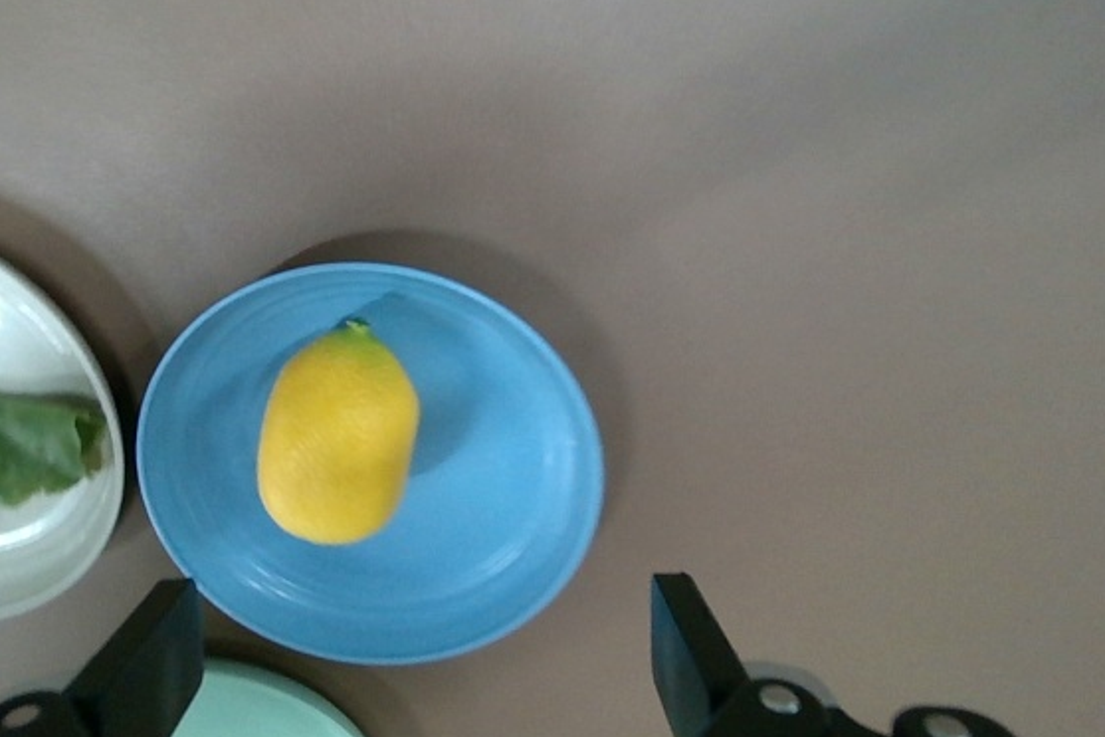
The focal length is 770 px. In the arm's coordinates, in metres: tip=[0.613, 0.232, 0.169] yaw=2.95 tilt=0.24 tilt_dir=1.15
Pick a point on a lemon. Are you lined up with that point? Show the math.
Lemon: at (337, 436)
Spot straight below the gripper: (469, 316)
Offset right in the image ≈ -0.047 m
Offset up in the image ≈ -0.027 m
Image right, in the arm's axes = (cos(yaw), sin(yaw)) = (cos(2.95), sin(2.95)) = (-0.982, 0.190)
Image up, in the arm's axes = (-sin(yaw), cos(yaw)) = (-0.190, -0.982)
Move = offset right · image right + offset up · image up = -0.047 · (-0.982, 0.190) + (-0.027) · (-0.190, -0.982) = (0.051, 0.018) m
New position = tip + move = (0.613, 0.232) + (0.051, 0.018) = (0.664, 0.250) m
Length of the move = √(0.051² + 0.018²) = 0.054 m
Lined up (within 0.02 m)? 0.054 ≥ 0.02, so no
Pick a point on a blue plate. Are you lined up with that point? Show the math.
Blue plate: at (513, 516)
Spot straight below the gripper: (469, 316)
Offset right in the image ≈ 0.019 m
Offset up in the image ≈ -0.099 m
Image right, in the arm's axes = (cos(yaw), sin(yaw)) = (cos(2.95), sin(2.95)) = (-0.982, 0.190)
Image up, in the arm's axes = (-sin(yaw), cos(yaw)) = (-0.190, -0.982)
Move = offset right · image right + offset up · image up = 0.019 · (-0.982, 0.190) + (-0.099) · (-0.190, -0.982) = (0.000, 0.101) m
New position = tip + move = (0.613, 0.232) + (0.000, 0.101) = (0.613, 0.333) m
Length of the move = √(0.000² + 0.101²) = 0.101 m
Lined up (within 0.02 m)? 0.101 ≥ 0.02, so no
